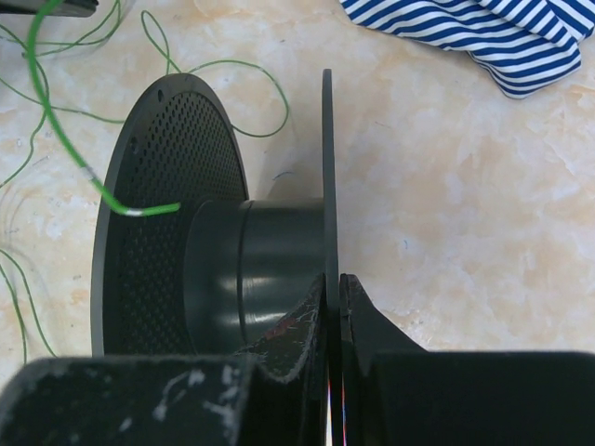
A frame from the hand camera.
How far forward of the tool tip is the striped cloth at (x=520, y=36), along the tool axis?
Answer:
0.210 m
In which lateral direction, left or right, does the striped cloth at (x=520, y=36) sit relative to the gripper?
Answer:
Right
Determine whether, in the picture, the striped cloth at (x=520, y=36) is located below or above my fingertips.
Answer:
Above
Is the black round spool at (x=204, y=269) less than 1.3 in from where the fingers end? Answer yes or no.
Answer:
No
